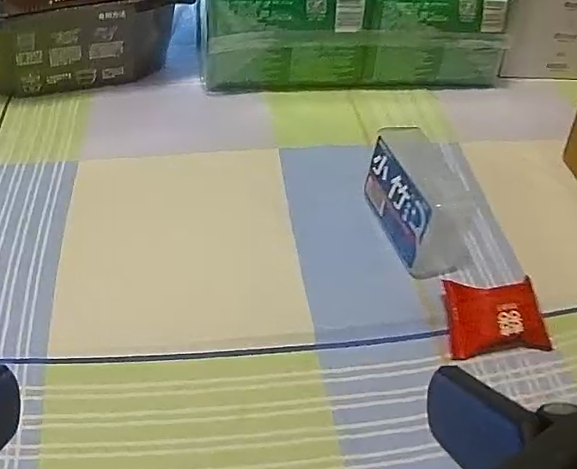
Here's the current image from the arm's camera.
Question: Could you figure out which of pixel [242, 333] and pixel [521, 269] is farther away?
Answer: pixel [521, 269]

Question: Depth to pixel [555, 47], please. Use centimeters. No need to be exact.
Answer: 55

Question: How far off is pixel [349, 414] from whoever took this picture in centimeters? No need to be exact.
Answer: 31

Question: Need the farther of pixel [133, 78] and pixel [43, 268] from the camera.
Answer: pixel [133, 78]

Question: Depth reading at pixel [154, 319] in centimeters? No need to be exact.
Answer: 34

